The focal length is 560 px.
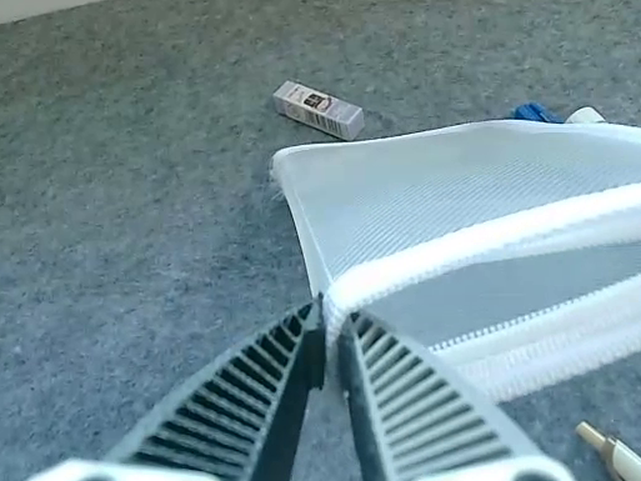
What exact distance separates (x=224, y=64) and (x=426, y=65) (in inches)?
5.47

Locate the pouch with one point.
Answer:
(469,194)

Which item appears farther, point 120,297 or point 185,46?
point 185,46

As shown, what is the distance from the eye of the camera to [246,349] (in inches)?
4.49

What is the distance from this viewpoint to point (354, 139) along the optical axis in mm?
328

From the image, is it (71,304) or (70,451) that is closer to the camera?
(70,451)

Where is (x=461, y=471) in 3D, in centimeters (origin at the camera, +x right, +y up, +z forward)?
(2.0, -3.2, 7.8)

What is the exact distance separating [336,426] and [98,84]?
11.76 inches

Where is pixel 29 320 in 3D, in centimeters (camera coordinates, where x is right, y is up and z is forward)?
(-15.4, -4.2, 30.8)

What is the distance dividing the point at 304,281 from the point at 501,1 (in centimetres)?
23.9

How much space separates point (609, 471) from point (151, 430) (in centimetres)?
19.4

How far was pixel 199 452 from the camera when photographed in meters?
0.088

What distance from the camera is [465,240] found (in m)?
0.125

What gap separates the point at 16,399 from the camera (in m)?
0.284

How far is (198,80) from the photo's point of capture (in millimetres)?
386

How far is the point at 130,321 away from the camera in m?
0.294

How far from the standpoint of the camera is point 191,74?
0.391 metres

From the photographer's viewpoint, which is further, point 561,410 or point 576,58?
point 576,58
